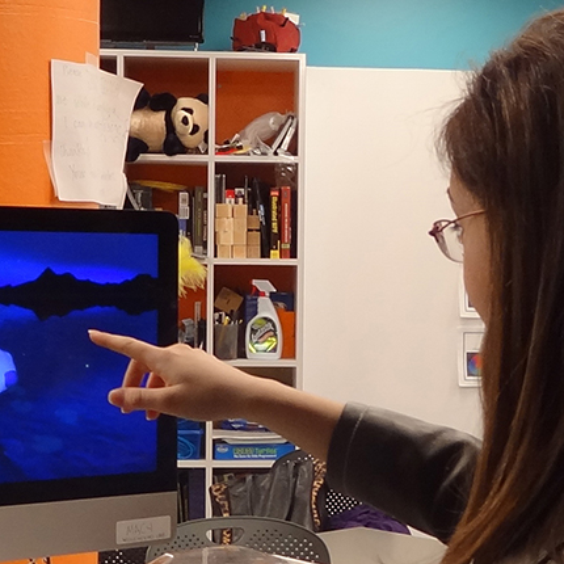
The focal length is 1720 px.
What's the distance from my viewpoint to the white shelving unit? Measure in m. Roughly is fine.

5.1 m

